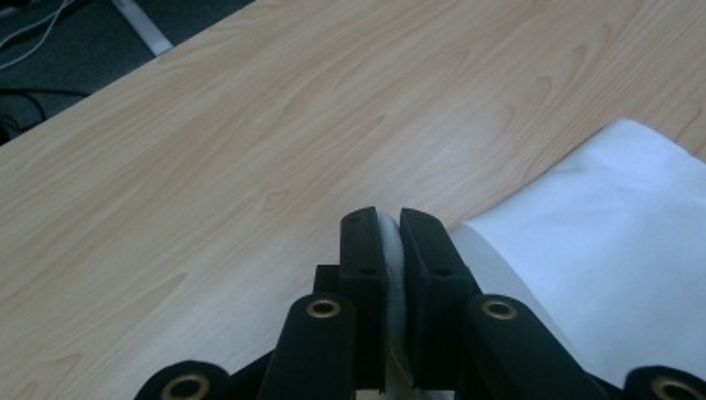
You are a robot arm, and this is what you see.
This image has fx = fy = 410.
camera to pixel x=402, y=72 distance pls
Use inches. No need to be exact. 13 in
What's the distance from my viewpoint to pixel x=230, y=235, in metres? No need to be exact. 0.26 m
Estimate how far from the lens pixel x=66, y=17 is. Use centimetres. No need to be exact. 159 cm
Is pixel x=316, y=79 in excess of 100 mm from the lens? yes
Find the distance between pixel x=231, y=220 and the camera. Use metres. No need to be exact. 0.27 m
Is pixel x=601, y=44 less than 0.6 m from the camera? yes
